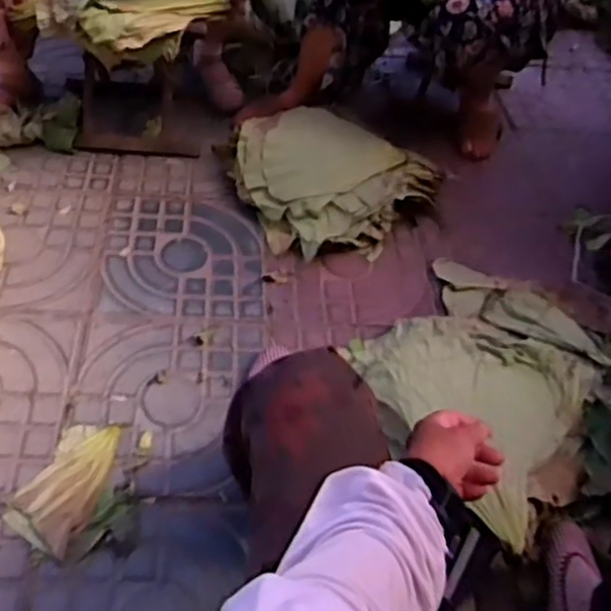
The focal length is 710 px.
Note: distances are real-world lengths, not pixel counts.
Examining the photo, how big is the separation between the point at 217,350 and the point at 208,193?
382 millimetres

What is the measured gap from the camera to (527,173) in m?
1.56

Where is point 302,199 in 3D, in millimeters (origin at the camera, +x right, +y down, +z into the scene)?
(-7, -208, 1337)

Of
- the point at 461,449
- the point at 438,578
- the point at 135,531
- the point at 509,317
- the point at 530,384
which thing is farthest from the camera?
the point at 509,317

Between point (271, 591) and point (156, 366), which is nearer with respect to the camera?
point (271, 591)

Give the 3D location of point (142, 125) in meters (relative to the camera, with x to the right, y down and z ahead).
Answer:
(-0.363, -0.401, 1.503)

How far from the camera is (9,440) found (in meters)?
1.02

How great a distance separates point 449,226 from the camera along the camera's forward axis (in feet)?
4.97

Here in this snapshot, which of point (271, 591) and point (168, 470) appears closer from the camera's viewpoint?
point (271, 591)

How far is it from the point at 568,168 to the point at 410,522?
1226 mm

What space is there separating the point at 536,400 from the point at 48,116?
3.530 feet

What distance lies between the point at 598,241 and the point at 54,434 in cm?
106.8

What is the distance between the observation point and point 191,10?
1.26m

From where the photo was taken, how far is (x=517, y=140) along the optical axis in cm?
162.1

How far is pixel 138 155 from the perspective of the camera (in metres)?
1.45

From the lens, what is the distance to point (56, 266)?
1.23 metres

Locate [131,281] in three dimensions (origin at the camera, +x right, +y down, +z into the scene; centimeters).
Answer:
(-31.1, -4.8, 124.5)

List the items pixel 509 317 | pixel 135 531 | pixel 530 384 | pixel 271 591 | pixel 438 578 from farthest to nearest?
1. pixel 509 317
2. pixel 530 384
3. pixel 135 531
4. pixel 438 578
5. pixel 271 591

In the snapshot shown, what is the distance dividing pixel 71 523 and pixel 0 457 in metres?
0.14

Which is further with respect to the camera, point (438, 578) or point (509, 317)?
point (509, 317)

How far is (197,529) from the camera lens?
980 millimetres

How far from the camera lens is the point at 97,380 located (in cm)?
110.6

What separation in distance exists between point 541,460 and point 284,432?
581 millimetres
